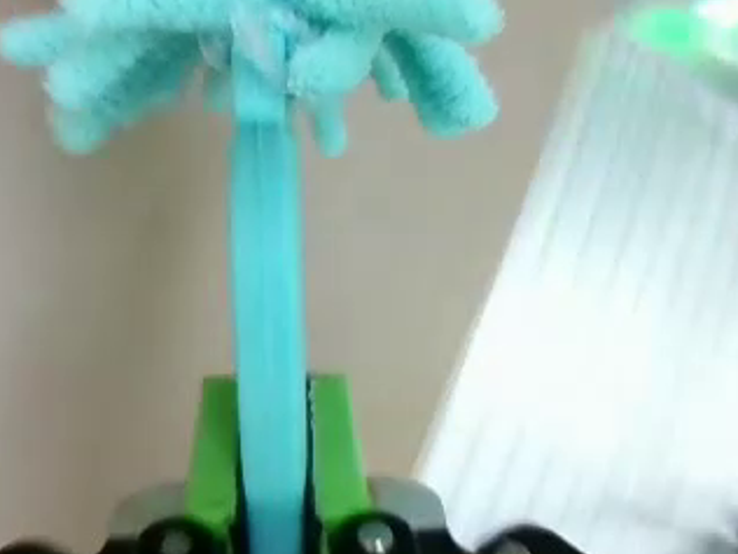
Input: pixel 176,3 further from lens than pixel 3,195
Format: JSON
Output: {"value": false}
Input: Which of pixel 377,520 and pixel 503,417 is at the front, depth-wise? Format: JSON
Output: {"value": "pixel 377,520"}
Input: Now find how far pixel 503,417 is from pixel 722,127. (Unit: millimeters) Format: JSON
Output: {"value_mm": 287}
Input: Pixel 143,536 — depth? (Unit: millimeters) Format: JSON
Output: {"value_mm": 108}
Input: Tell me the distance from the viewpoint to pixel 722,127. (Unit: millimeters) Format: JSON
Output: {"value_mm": 618}
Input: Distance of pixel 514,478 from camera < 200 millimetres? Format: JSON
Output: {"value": false}
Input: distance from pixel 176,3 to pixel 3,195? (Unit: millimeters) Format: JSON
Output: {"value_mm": 239}
